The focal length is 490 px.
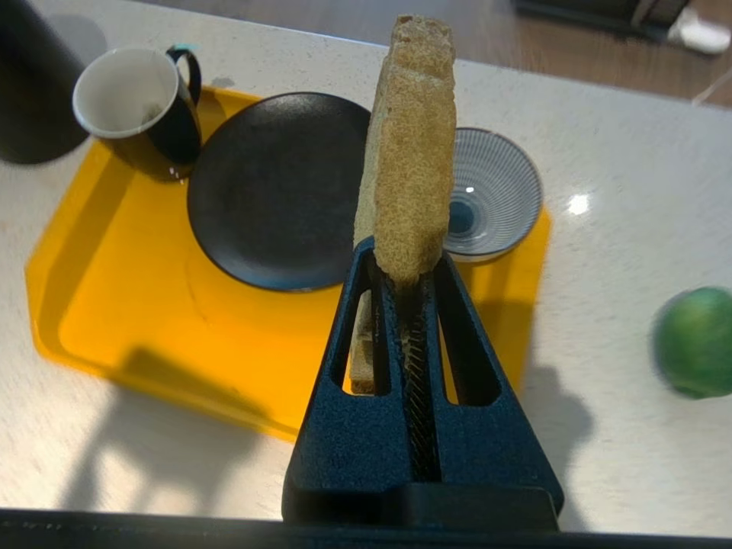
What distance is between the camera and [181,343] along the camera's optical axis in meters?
0.42

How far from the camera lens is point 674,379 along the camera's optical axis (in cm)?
37.4

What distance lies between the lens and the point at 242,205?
17.39 inches

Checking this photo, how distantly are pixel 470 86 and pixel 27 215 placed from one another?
459 mm

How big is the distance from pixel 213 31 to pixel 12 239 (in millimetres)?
300

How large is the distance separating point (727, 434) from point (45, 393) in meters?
0.55

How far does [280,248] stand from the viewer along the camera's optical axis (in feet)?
1.39

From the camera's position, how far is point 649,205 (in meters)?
0.45

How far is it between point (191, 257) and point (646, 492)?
416 millimetres

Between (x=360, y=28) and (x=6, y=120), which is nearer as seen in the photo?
(x=6, y=120)

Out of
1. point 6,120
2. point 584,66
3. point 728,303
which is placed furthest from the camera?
point 584,66

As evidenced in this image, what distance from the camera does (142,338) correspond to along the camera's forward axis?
41.8 cm

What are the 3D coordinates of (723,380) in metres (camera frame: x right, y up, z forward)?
(0.250, -0.074, 0.350)

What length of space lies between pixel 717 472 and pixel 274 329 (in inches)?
14.13

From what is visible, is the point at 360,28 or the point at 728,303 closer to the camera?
the point at 728,303

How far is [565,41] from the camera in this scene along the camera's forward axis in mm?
1520

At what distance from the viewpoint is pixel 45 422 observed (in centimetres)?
39.7

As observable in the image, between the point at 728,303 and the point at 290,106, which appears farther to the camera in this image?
the point at 290,106

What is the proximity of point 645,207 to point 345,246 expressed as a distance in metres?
0.28

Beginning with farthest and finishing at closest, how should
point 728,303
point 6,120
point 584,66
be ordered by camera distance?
point 584,66, point 6,120, point 728,303

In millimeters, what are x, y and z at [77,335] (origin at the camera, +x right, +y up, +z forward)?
(-254, -53, 421)

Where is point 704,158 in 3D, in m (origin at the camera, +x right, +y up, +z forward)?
(0.316, 0.108, 0.465)

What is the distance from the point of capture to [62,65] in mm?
446
